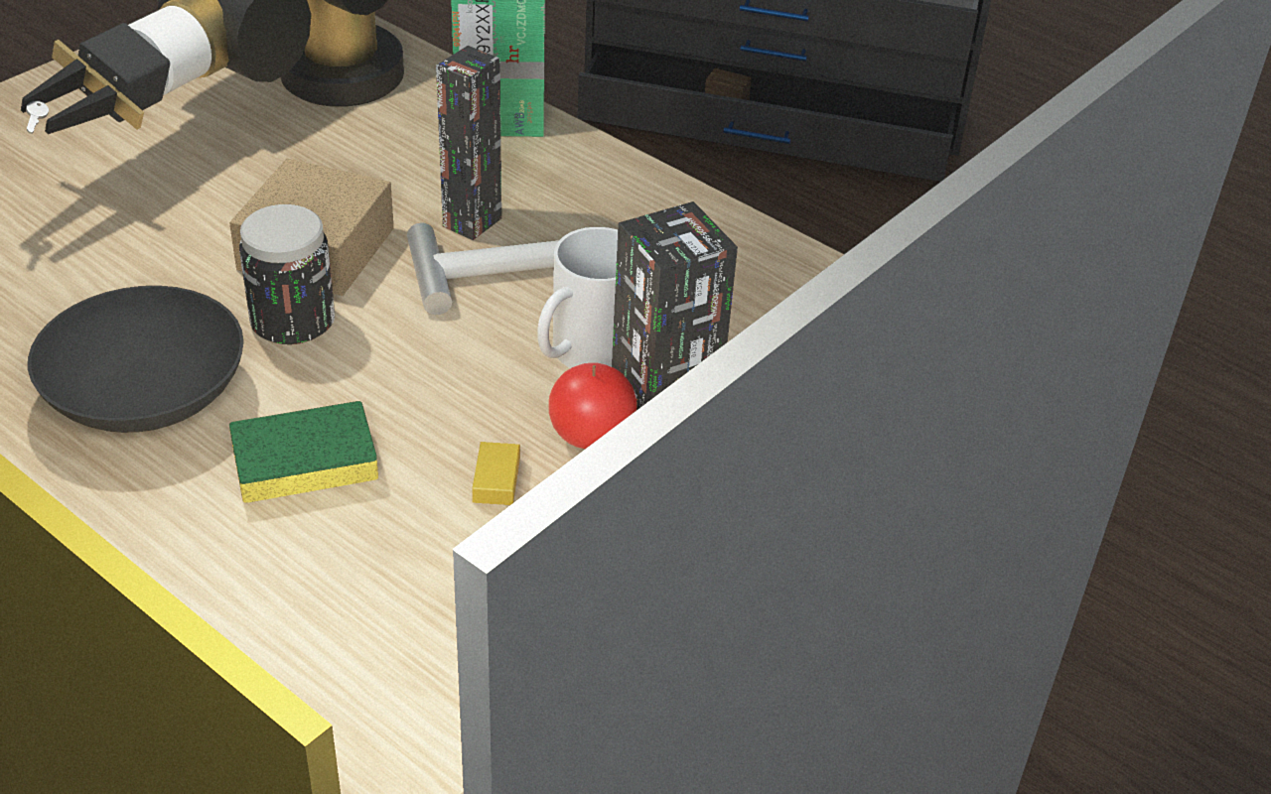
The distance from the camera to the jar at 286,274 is 1.4 metres.
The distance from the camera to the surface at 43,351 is 1.4 metres.
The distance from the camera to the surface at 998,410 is 1.1 metres.
